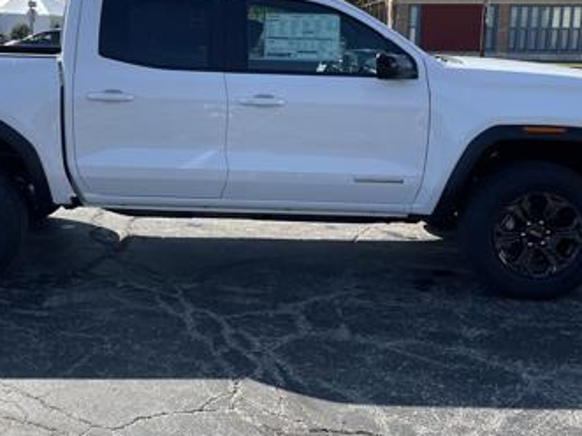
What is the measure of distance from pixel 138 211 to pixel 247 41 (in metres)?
1.34

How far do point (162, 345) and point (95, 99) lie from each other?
162 centimetres

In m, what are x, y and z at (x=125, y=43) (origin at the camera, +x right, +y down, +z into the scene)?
(-1.07, -1.13, 5.28)

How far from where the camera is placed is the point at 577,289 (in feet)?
19.5

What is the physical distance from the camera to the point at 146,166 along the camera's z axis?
5299 mm

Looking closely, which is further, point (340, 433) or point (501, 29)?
point (501, 29)

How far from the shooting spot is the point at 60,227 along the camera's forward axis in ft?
23.7

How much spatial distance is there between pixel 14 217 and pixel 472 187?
3017mm

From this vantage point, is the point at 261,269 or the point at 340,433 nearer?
the point at 340,433

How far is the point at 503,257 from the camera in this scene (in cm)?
563

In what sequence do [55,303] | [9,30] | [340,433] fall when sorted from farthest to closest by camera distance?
1. [9,30]
2. [55,303]
3. [340,433]

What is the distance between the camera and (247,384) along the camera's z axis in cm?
425

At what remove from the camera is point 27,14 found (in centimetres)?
4400

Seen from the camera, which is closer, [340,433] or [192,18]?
[340,433]

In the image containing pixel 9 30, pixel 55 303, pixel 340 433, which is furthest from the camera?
pixel 9 30

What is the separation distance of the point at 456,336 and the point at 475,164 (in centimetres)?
118

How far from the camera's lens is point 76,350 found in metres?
4.54

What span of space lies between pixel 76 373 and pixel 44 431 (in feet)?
2.00

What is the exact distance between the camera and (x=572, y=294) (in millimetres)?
5887

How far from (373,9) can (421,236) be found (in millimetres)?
50825

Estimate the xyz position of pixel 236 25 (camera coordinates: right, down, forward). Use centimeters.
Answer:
(-35, -124, 534)

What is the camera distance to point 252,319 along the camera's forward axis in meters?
5.14

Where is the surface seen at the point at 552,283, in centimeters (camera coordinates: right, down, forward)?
(167, 42, 565)
